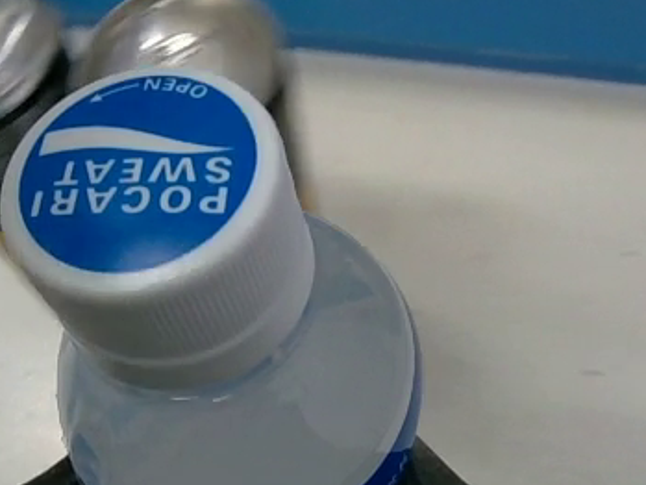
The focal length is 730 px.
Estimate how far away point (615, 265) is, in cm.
30.9
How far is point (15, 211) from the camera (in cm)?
7.0
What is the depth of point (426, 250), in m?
0.32
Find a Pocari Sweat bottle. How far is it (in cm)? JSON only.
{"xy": [241, 367], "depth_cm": 8.3}
